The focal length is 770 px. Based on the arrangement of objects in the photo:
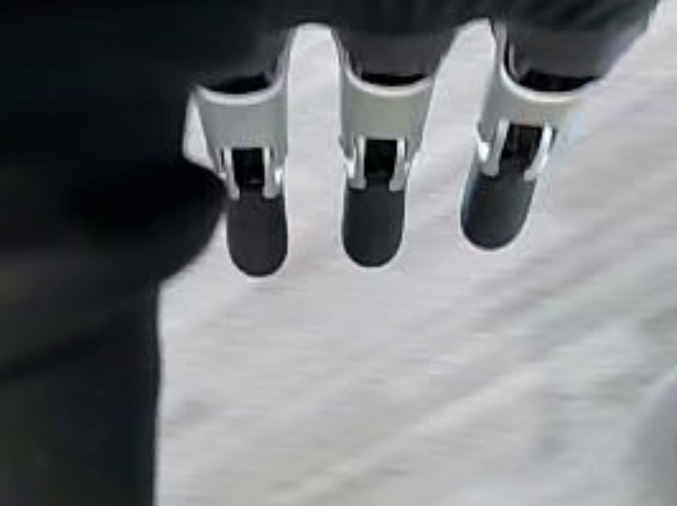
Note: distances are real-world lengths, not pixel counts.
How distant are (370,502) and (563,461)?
140 mm

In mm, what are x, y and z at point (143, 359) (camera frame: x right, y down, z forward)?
(-16, 9, 60)

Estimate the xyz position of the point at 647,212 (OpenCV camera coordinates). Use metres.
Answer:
(0.214, -0.027, 0.537)

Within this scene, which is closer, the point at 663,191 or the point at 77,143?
the point at 77,143

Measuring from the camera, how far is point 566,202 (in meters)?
0.554

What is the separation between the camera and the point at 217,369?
604 millimetres

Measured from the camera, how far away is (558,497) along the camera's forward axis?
51.2 cm

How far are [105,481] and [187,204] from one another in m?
0.022

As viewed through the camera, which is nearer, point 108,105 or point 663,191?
point 108,105

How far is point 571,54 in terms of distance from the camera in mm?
99

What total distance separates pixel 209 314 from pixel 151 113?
1.886 ft

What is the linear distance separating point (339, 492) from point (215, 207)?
529mm

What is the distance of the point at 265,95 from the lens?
12.6cm

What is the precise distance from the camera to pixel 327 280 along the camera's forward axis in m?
0.593

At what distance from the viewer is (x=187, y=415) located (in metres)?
0.603

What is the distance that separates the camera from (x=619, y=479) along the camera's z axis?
503mm

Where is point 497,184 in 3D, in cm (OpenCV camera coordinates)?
(3.4, -1.4, 16.4)

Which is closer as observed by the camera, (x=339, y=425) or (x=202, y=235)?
(x=202, y=235)

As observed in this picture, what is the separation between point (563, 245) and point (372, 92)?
444 mm

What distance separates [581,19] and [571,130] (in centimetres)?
50.1

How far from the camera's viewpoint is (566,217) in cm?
55.2
